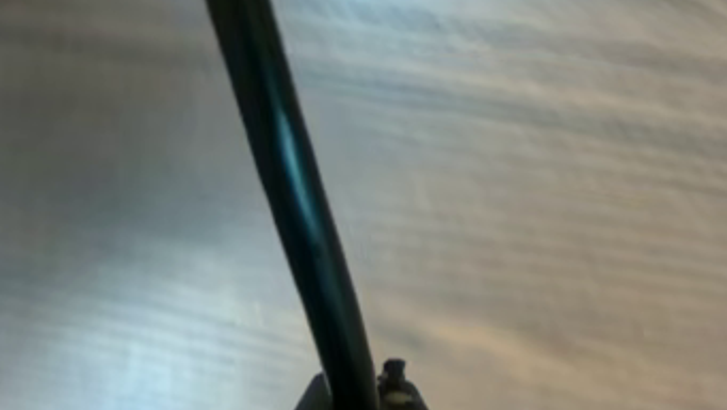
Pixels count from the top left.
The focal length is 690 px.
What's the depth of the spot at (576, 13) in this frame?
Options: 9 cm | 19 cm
19 cm
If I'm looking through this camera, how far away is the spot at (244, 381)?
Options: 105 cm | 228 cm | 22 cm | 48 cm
22 cm
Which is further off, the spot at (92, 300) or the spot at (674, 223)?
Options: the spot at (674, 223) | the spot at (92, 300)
the spot at (674, 223)
